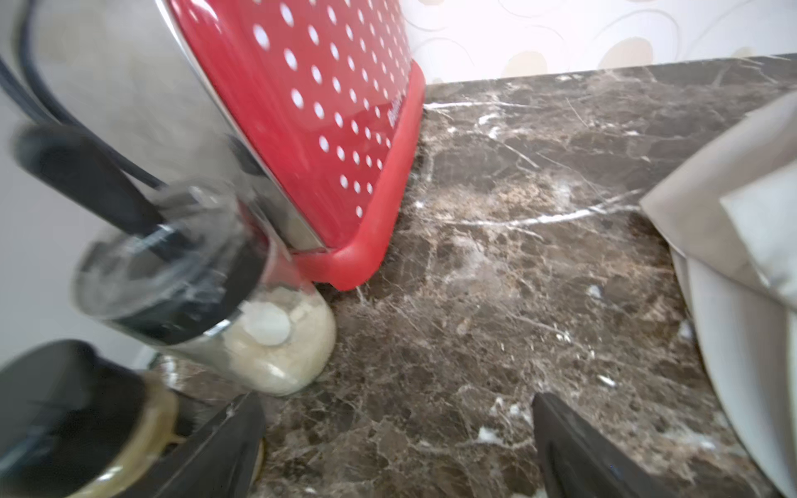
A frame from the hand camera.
Prompt: Is the black cap at a distance of less than 60 millimeters from the tips of the gripper fingers? Answer yes or no.
Response: No.

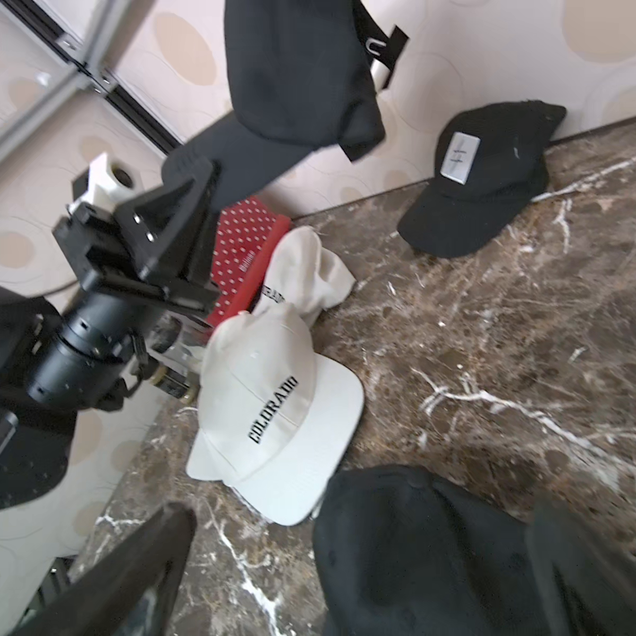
Prompt: Is the black cap near x=489, y=151 at a distance of less than 190 millimeters from the tips of the gripper fingers? Answer yes or no.
Response: No.

